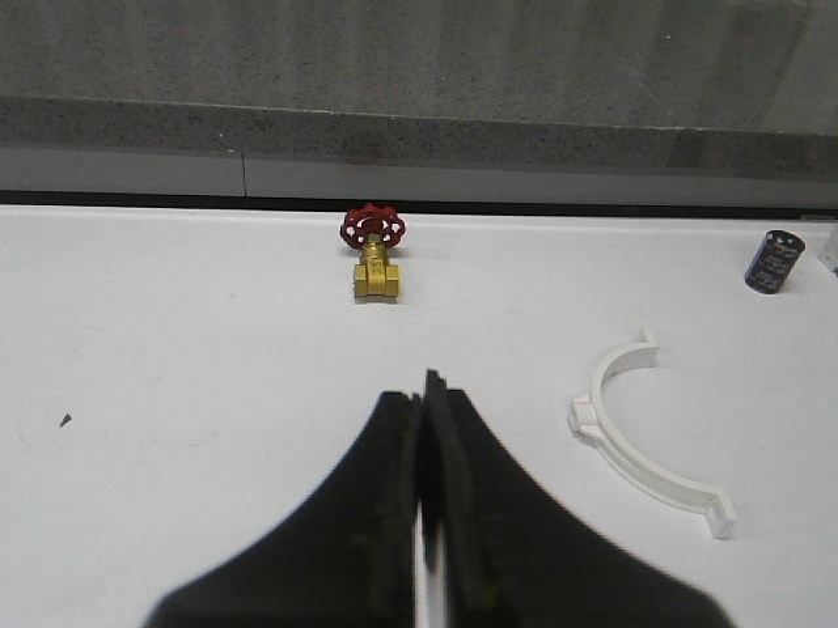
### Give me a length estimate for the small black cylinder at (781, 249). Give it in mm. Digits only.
51

